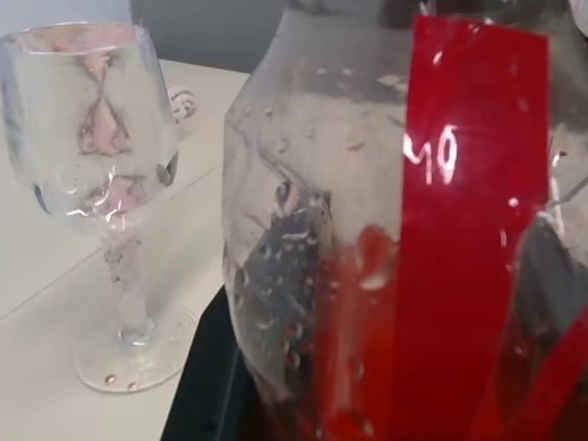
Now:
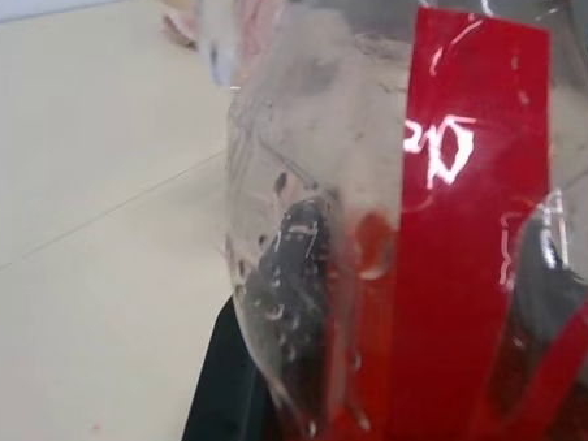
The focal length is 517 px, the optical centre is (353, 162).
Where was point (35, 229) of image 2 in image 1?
out of view
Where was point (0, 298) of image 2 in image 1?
out of view
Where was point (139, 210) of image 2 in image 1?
out of view
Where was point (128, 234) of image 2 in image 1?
out of view
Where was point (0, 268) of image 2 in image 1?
out of view
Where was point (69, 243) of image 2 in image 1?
out of view
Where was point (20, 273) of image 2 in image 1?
out of view
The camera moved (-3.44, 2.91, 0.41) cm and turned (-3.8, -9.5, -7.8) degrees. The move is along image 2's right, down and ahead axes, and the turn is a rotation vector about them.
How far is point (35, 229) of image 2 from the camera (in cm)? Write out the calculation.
Same point in image 1: out of view, so can't triangulate
Depth: about 29.1 cm
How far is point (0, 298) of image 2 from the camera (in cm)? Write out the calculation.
Same point in image 1: out of view, so can't triangulate
Depth: about 24.6 cm
